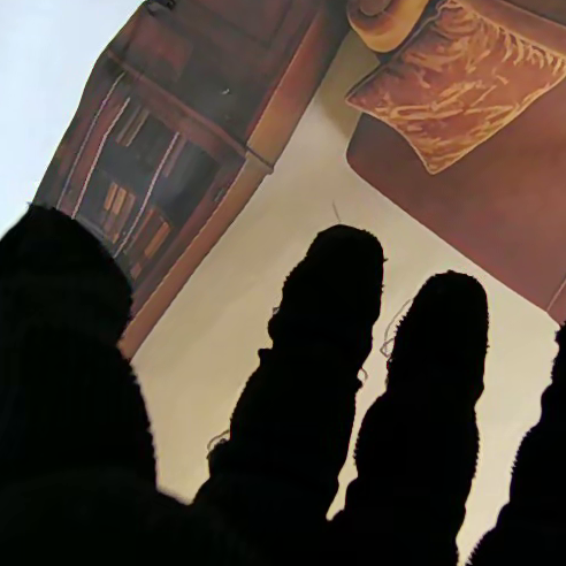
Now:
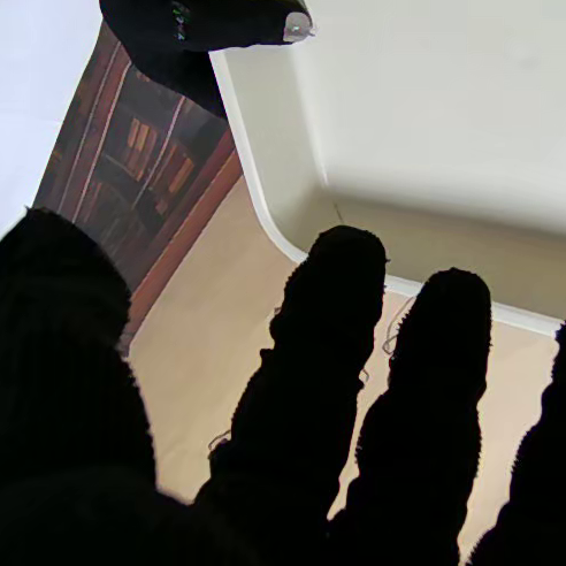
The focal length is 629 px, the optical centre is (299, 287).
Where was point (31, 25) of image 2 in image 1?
[13, 92]
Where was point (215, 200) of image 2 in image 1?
[191, 266]
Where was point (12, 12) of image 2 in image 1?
out of view
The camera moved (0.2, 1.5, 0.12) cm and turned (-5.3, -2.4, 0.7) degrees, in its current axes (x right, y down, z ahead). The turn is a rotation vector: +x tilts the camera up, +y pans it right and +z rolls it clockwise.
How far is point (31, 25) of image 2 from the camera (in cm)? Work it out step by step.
Same point in image 1: (13, 92)
Lens distortion: small
Corrected for the turn = (13, 92) rotated by (5.3, 2.4, -0.7) degrees = (33, 34)
Disparity in y = 34 − 25 = 9 px, too small to triangulate
Depth ≈ 112.2 cm
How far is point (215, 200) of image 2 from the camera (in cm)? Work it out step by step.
Same point in image 1: (191, 266)
Lens distortion: small
Corrected for the turn = (191, 266) rotated by (5.3, 2.4, -0.7) degrees = (217, 209)
Disparity in y = 209 − 200 = 9 px, too small to triangulate
Depth ≈ 109.5 cm
